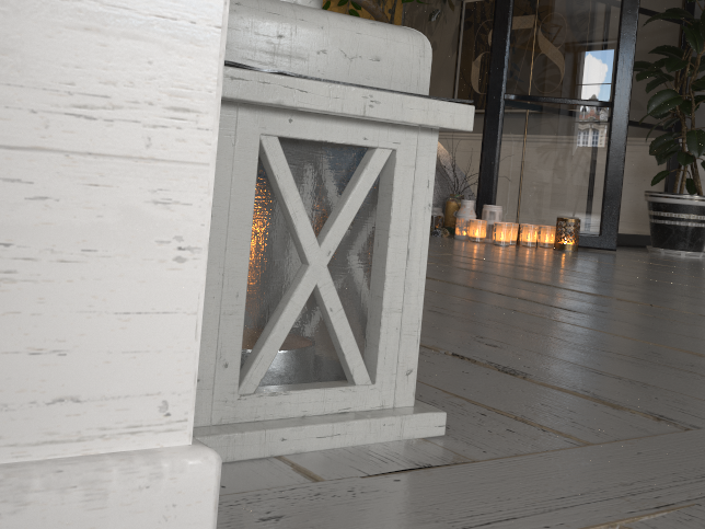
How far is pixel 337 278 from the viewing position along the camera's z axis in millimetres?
912

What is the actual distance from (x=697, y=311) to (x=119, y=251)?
1895mm

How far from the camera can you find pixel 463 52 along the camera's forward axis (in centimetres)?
658

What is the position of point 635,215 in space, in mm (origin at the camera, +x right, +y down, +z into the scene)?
(1475, -255, 4959)

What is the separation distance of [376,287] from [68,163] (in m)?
0.44

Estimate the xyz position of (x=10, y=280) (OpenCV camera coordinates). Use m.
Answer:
(-0.18, 0.01, 0.52)

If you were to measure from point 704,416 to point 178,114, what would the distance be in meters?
0.80

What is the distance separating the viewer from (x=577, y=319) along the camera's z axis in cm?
191

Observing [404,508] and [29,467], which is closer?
[29,467]

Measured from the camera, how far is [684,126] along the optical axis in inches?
179

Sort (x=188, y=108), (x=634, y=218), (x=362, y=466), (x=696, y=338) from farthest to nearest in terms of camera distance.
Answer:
(x=634, y=218) > (x=696, y=338) > (x=362, y=466) > (x=188, y=108)

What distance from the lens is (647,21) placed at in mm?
4534

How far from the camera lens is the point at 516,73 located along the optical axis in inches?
169

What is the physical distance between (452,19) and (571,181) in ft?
9.24

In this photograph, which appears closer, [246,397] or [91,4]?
[91,4]

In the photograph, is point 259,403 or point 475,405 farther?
point 475,405

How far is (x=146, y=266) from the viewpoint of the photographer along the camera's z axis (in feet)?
1.84

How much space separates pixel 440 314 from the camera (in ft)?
5.96

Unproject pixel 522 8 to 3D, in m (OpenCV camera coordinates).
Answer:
(0.77, -1.15, 4.26)

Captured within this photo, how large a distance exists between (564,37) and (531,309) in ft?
8.39

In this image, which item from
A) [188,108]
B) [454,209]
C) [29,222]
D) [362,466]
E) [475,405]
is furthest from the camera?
[454,209]

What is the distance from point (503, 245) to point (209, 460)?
355cm

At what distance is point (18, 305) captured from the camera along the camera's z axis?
0.53 meters
